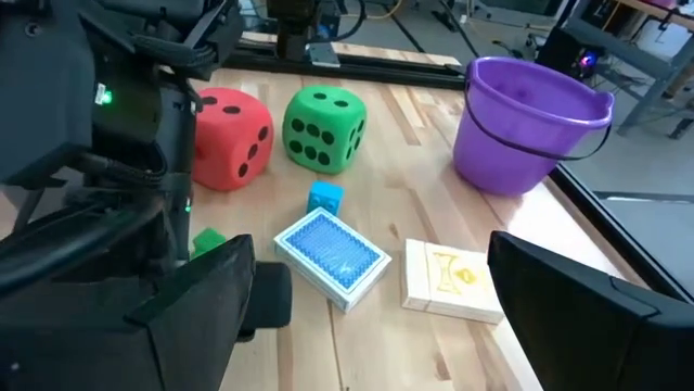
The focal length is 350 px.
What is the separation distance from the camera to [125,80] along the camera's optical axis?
150mm

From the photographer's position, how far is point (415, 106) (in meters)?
0.610

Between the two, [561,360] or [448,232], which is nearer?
[561,360]

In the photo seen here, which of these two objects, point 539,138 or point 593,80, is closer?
point 539,138

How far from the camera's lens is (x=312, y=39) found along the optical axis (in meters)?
0.605

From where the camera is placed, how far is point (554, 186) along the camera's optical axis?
1.641 ft

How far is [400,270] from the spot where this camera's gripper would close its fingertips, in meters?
0.242

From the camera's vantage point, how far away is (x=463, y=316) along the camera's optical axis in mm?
311

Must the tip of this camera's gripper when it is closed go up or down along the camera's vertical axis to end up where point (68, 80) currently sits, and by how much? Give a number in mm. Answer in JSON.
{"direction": "up", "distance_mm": 55}

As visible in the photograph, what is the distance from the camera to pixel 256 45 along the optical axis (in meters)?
0.632

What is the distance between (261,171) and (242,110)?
0.083 meters

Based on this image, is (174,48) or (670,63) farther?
(670,63)

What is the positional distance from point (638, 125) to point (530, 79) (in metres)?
3.261

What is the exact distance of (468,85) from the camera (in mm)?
404

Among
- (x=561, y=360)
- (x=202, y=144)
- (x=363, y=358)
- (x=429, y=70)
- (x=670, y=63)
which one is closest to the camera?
(x=561, y=360)

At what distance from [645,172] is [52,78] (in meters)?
3.032

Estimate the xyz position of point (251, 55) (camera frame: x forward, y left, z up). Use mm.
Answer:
(599, 159, 231)

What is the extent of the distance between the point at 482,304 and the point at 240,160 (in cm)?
26.3

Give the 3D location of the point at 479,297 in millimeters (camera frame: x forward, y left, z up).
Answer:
(310, -119, -92)

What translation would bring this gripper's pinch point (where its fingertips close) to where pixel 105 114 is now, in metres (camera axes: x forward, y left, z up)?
(0.029, 0.105, 0.049)

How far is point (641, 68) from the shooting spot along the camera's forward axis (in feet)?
8.502

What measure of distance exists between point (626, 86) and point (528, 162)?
10.545 ft

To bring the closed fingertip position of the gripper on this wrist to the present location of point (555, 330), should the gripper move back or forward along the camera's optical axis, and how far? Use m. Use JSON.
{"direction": "back", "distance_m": 0.032}

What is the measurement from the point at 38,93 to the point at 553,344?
162 millimetres

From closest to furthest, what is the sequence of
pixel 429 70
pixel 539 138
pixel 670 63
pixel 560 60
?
pixel 539 138 → pixel 429 70 → pixel 670 63 → pixel 560 60

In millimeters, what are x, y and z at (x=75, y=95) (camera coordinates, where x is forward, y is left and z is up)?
(116, 89, 32)

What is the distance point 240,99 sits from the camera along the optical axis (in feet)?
1.208
